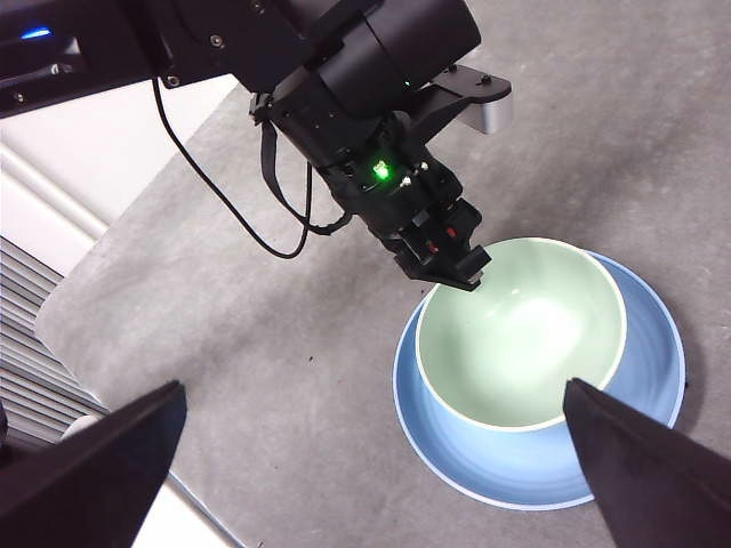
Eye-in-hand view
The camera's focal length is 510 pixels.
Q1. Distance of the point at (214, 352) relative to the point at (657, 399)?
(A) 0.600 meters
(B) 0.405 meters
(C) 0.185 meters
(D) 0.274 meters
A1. (B) 0.405 meters

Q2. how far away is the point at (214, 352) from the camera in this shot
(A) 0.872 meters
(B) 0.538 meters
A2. (B) 0.538 meters

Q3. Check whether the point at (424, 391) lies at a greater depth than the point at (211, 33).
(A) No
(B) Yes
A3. (B) Yes

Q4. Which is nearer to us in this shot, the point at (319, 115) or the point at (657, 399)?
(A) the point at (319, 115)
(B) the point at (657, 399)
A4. (A) the point at (319, 115)

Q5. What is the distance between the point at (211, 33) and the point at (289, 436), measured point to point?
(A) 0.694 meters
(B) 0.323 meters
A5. (B) 0.323 meters

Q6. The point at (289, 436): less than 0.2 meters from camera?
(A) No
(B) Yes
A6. (A) No

